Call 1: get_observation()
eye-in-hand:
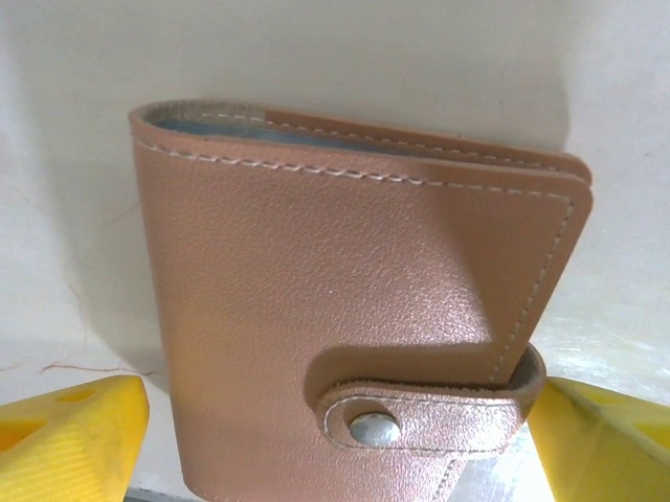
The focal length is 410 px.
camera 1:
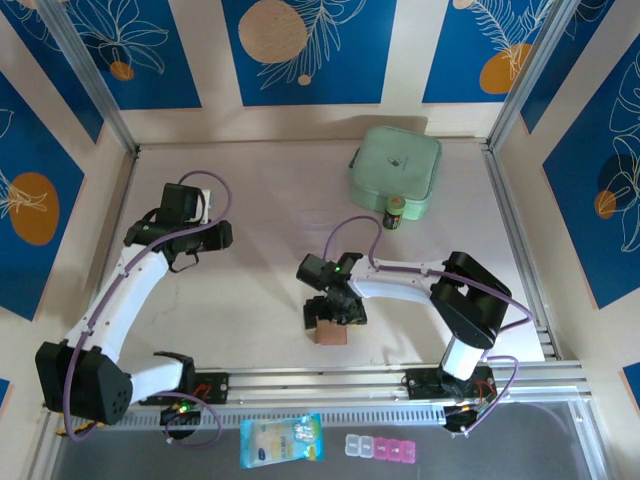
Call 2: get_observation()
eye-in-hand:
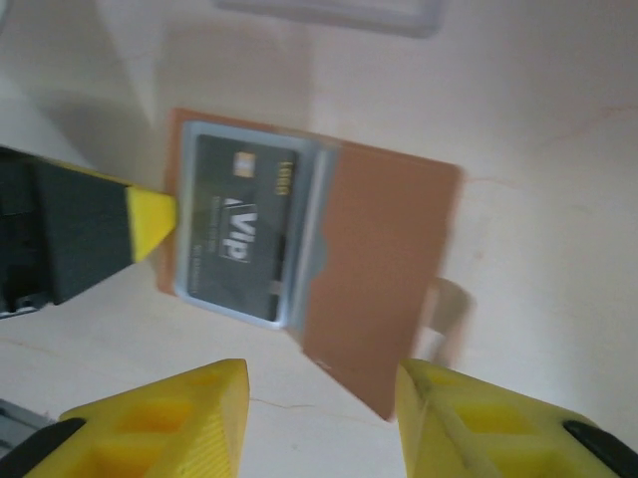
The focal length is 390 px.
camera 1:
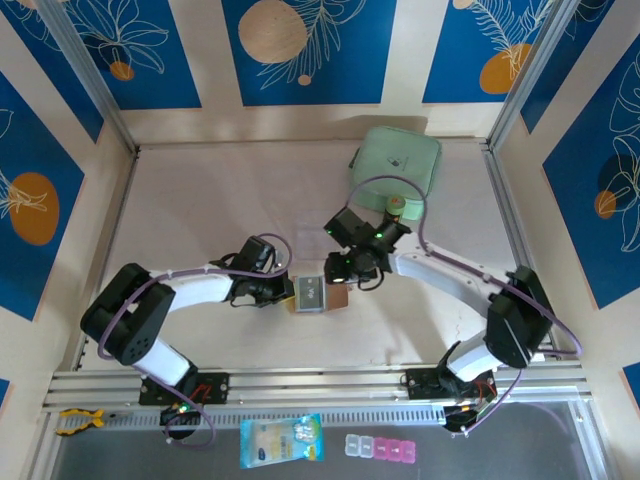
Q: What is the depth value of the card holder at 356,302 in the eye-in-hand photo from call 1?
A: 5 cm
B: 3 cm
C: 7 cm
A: C
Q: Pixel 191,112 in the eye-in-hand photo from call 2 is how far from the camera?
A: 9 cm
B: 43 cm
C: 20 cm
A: C
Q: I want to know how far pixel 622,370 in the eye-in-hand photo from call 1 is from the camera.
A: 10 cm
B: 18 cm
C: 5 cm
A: A
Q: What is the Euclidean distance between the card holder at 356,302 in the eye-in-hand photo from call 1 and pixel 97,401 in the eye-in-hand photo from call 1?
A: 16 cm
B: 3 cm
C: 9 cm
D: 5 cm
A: D
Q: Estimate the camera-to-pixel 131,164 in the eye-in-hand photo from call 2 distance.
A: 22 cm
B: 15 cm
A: A
